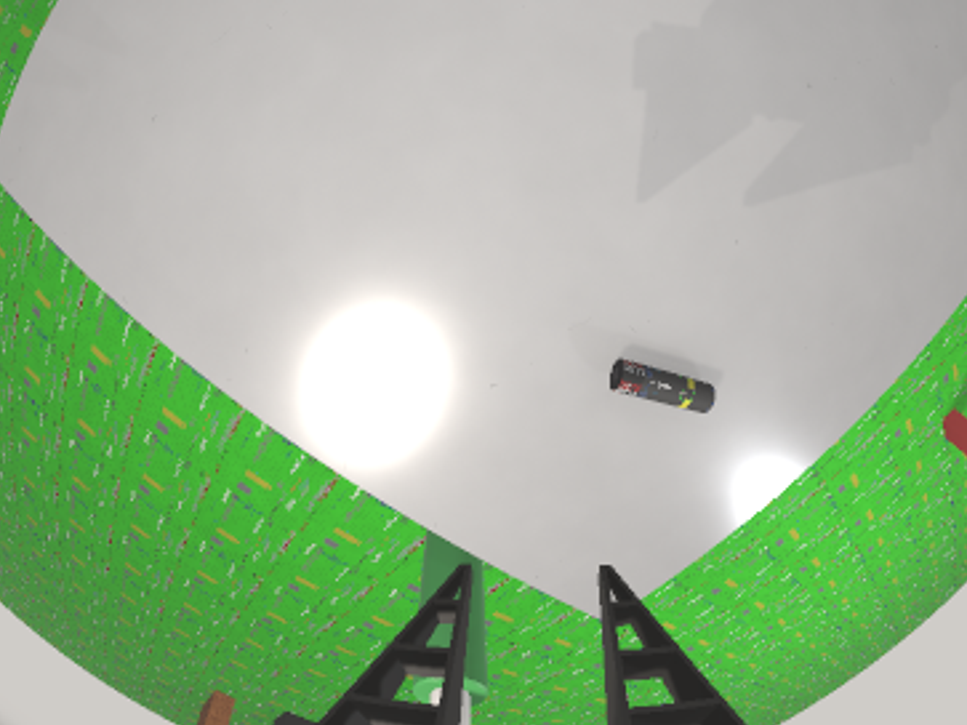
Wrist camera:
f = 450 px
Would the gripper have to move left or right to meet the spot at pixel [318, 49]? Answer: left
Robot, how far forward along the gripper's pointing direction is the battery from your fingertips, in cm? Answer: 14.8 centimetres
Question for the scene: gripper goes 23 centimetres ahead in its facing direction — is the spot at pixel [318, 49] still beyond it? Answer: no
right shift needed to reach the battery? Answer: yes
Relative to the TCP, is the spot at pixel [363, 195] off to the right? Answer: no
